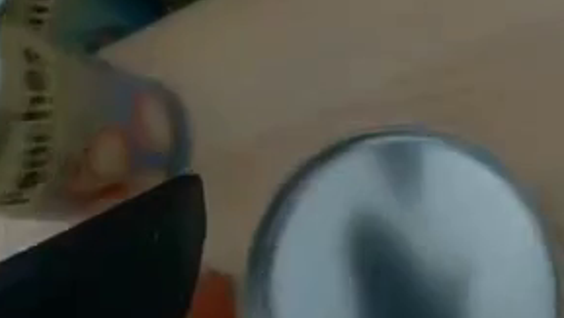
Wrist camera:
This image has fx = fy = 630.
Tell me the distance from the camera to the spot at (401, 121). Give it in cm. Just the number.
23.4
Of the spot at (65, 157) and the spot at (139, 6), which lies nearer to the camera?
spot at (65, 157)
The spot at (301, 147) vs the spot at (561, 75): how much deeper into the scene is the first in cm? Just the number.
4.3
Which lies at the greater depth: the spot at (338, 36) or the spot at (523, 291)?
spot at (338, 36)
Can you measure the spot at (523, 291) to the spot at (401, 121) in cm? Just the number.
12.2
